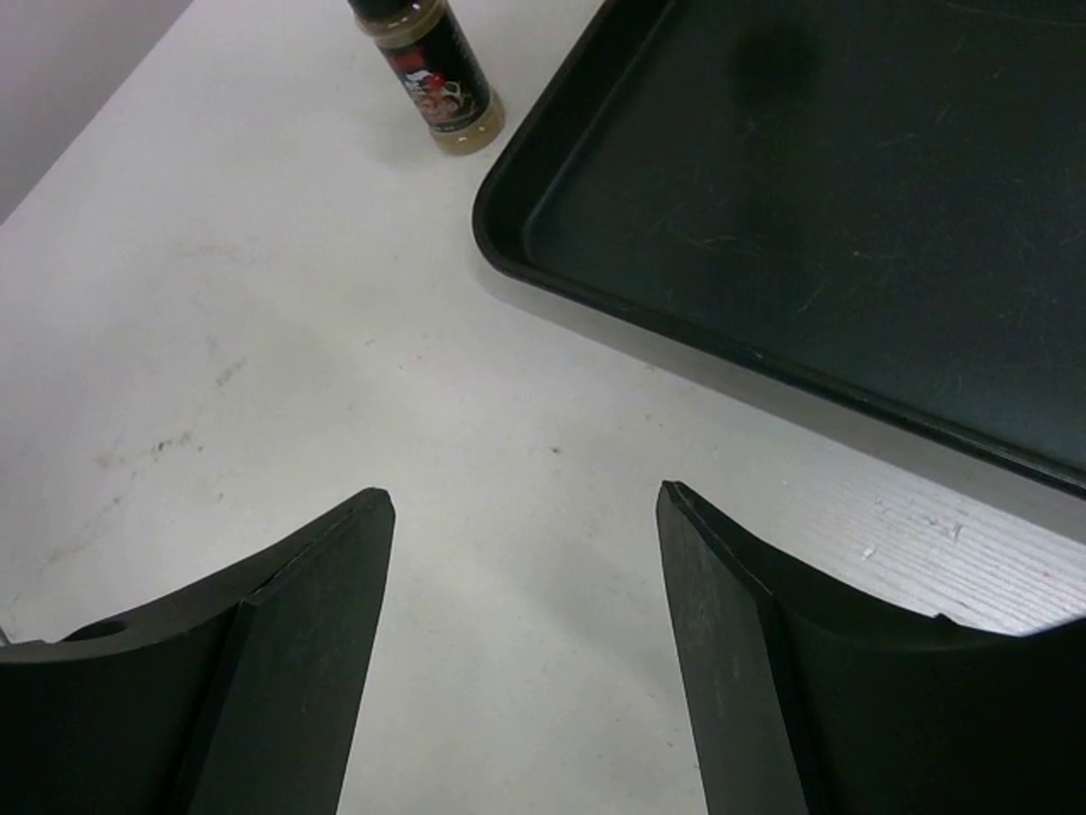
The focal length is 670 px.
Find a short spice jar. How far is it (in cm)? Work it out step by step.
Position in the image: (425, 65)
Endpoints: (402, 83), (467, 39)
Size in the image = √((467 - 402)² + (83 - 39)²) = 78 px
Real size ≈ 3.5 cm
Distance from the camera = focal length · real size / size in the image = 670 · 3.5 / 78 = 30.1 cm
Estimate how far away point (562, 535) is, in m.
0.247
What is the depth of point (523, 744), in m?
0.225
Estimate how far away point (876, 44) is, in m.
0.281
